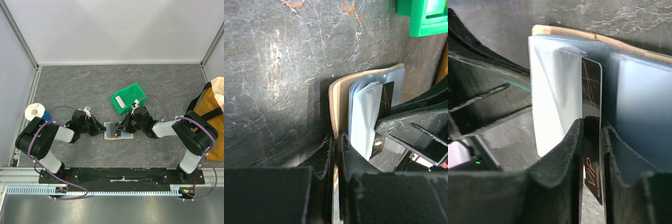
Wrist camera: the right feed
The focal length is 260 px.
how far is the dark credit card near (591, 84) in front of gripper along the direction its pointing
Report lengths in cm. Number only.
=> 1
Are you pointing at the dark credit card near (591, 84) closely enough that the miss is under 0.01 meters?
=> no
